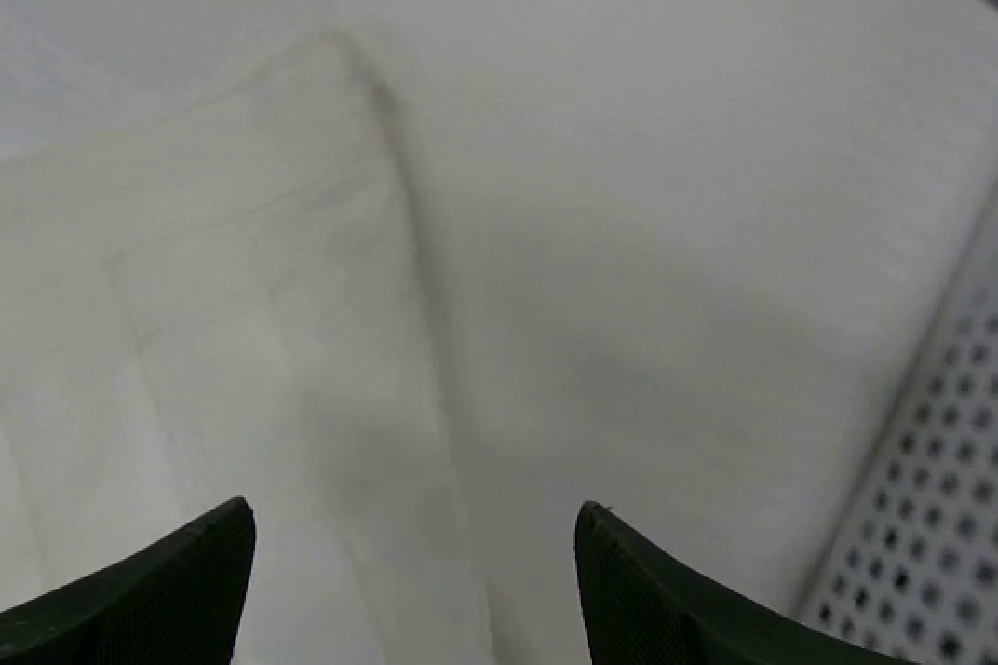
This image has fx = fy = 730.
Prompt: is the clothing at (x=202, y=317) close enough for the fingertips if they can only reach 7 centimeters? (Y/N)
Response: N

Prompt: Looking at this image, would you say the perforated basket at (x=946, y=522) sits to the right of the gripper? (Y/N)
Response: Y

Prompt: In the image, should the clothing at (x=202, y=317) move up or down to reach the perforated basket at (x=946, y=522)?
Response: Down

